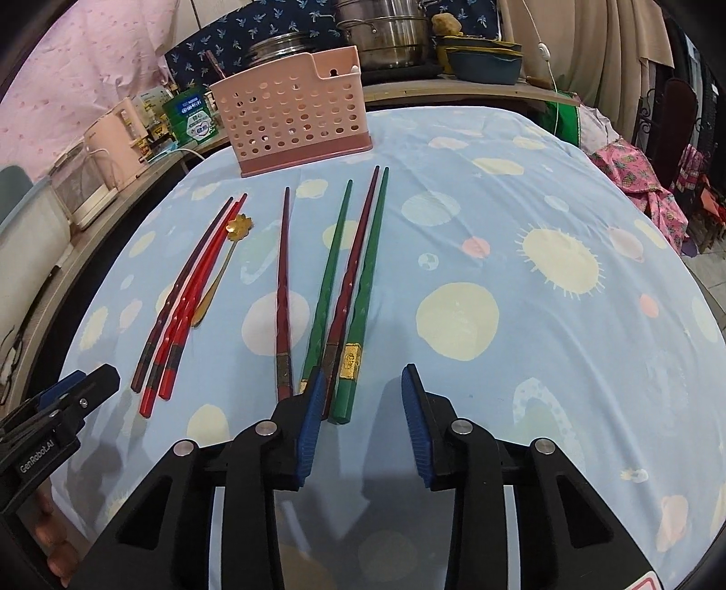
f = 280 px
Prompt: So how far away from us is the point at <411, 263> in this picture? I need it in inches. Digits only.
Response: 6.9

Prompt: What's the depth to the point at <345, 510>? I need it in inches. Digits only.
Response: 3.8

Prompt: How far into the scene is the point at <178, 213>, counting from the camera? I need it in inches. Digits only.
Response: 12.1

